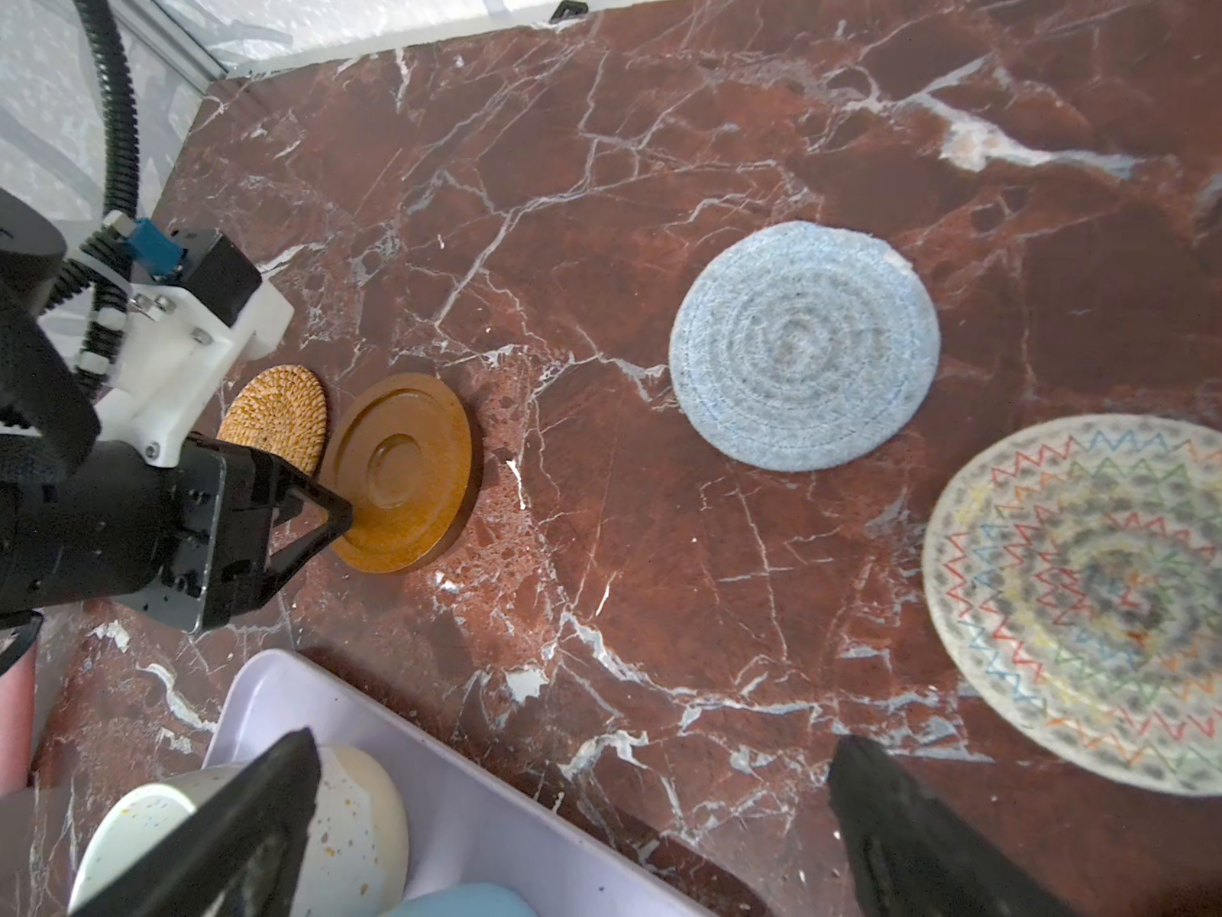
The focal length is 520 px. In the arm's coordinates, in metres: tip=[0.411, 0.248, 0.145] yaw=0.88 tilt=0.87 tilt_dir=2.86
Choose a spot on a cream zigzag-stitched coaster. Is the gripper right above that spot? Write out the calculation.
Cream zigzag-stitched coaster: pixel (1123, 604)
Going straight down, the gripper lands at: (701, 692)
Offset right in the picture ~ 0.134 m
Offset up in the picture ~ 0.028 m
Picture right, in the arm's axes = (cos(yaw), sin(yaw)) = (cos(0.88), sin(0.88)) = (0.637, 0.771)
Picture up, in the arm's axes = (-sin(yaw), cos(yaw)) = (-0.771, 0.637)
Move = offset right * picture right + offset up * picture up = 0.134 * (0.637, 0.771) + 0.028 * (-0.771, 0.637) = (0.064, 0.121) m
Goal = tip + move = (0.411, 0.248) + (0.064, 0.121) = (0.475, 0.369) m
Distance to move = sqrt(0.064**2 + 0.121**2) = 0.137 m
Lined up (within 0.02 m)? 0.137 >= 0.02, so no
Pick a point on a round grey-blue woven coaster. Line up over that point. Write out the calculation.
Round grey-blue woven coaster: pixel (804, 341)
Going straight down, the gripper lands at: (701, 692)
Offset right in the picture ~ 0.057 m
Offset up in the picture ~ 0.132 m
Picture right, in the arm's axes = (cos(yaw), sin(yaw)) = (cos(0.88), sin(0.88)) = (0.637, 0.771)
Picture up, in the arm's axes = (-sin(yaw), cos(yaw)) = (-0.771, 0.637)
Move = offset right * picture right + offset up * picture up = 0.057 * (0.637, 0.771) + 0.132 * (-0.771, 0.637) = (-0.065, 0.128) m
Goal = tip + move = (0.411, 0.248) + (-0.065, 0.128) = (0.346, 0.376) m
Distance to move = sqrt((-0.065)**2 + 0.128**2) = 0.144 m
Already lined up (within 0.02 m)? 0.144 >= 0.02, so no
